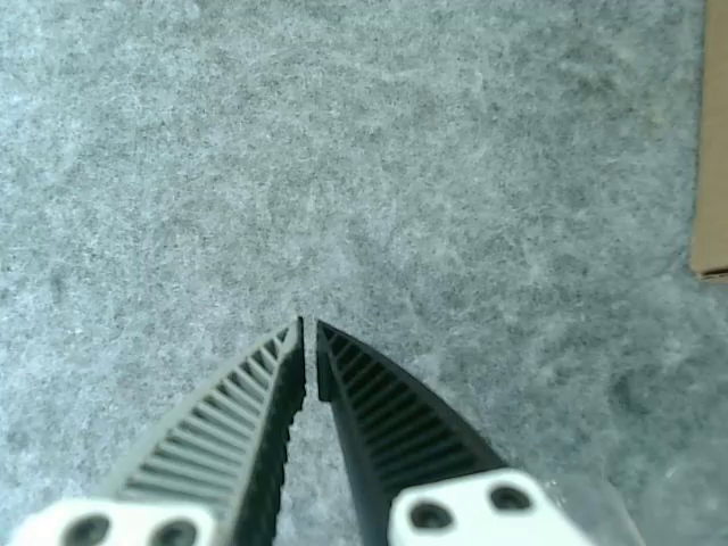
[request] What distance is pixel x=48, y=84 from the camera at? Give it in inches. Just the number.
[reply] 8.4
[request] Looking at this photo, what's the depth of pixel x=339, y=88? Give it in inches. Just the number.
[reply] 8.0
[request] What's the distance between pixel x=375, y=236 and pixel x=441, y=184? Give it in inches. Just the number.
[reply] 1.2
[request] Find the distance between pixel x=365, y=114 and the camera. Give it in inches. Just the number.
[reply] 7.9
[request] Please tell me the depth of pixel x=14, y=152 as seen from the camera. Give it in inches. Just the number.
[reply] 8.1
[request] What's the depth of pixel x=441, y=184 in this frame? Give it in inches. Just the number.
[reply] 7.4
